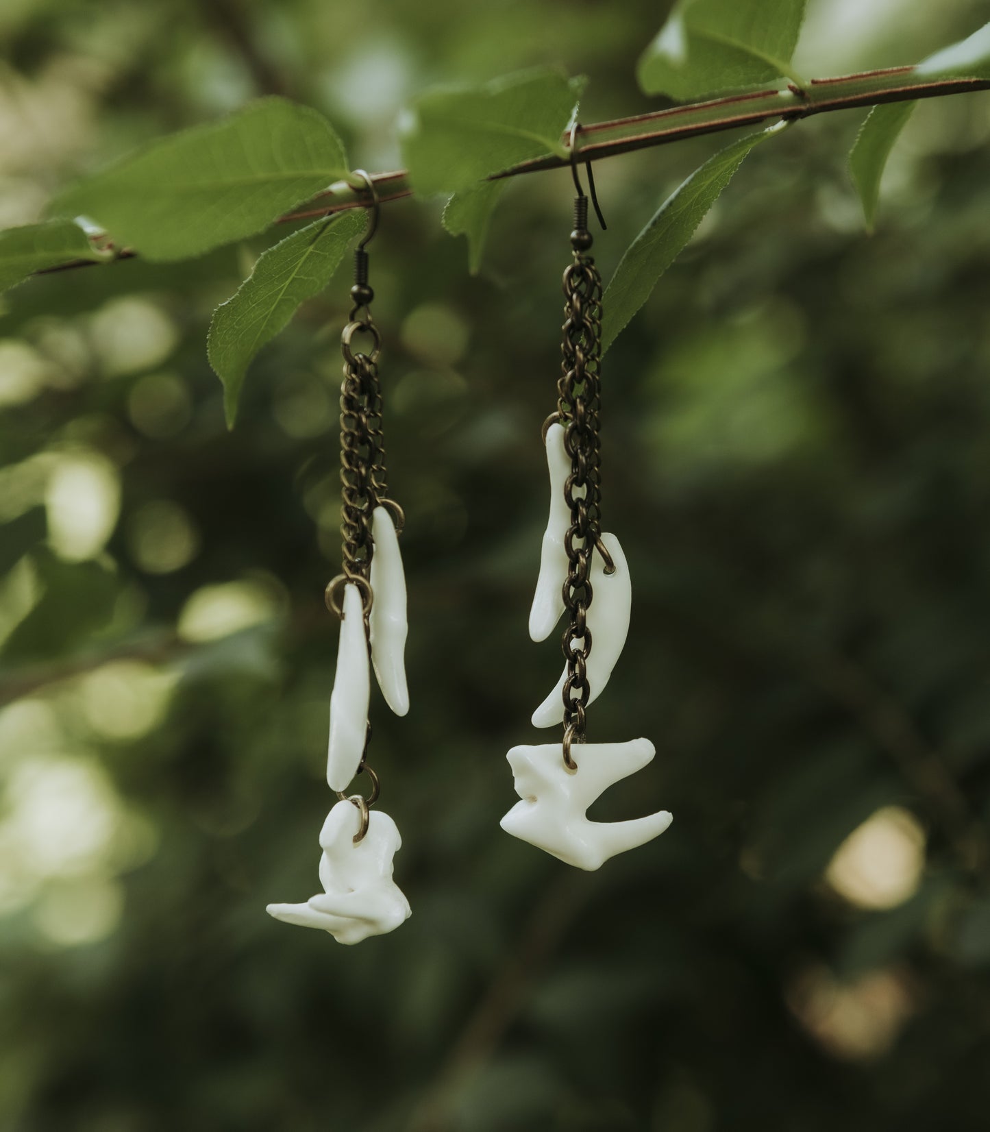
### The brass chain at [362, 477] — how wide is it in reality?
0.6 centimeters

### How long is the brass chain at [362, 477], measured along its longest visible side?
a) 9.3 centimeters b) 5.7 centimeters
a)

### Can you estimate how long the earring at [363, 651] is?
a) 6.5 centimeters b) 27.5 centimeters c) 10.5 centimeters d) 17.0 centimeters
c)

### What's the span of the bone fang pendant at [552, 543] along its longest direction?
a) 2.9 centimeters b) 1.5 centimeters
a)

